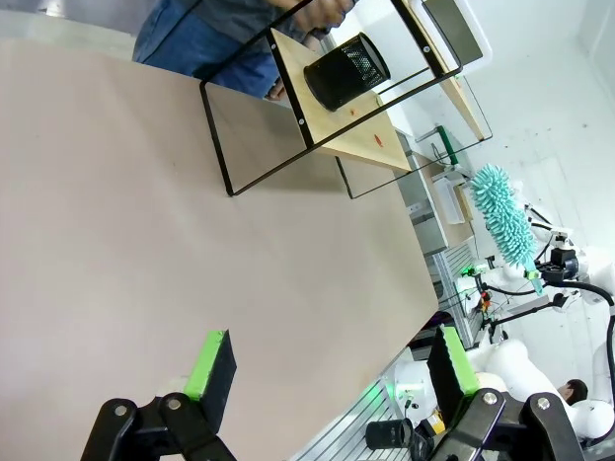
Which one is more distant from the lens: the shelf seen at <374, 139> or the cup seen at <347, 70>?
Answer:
Looks like the shelf.
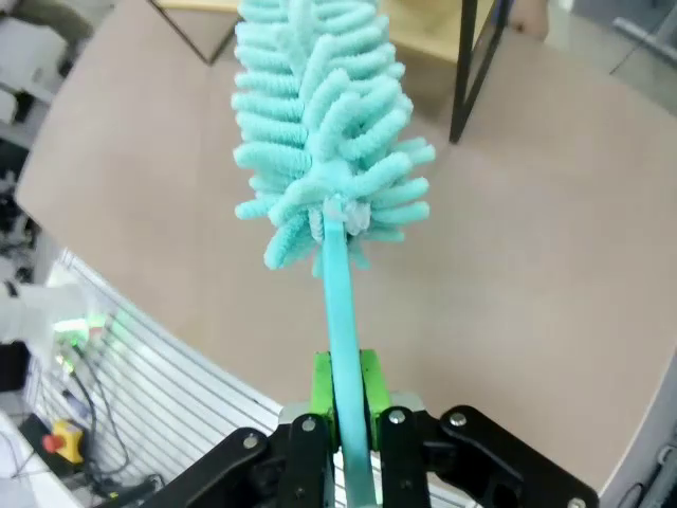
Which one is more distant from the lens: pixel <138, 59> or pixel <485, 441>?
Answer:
Looks like pixel <138, 59>.
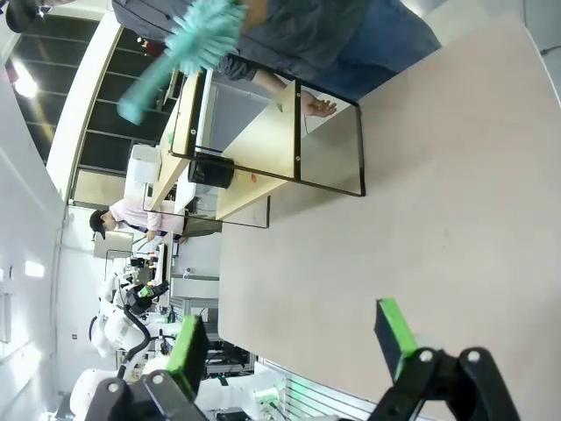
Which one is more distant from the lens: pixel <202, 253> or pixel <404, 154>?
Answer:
Looks like pixel <202, 253>.
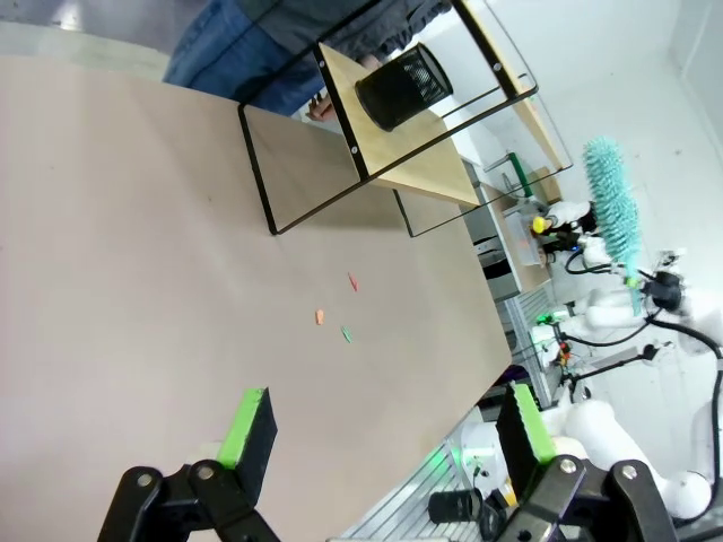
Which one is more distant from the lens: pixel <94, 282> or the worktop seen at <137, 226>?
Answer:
Looks like the worktop seen at <137, 226>.
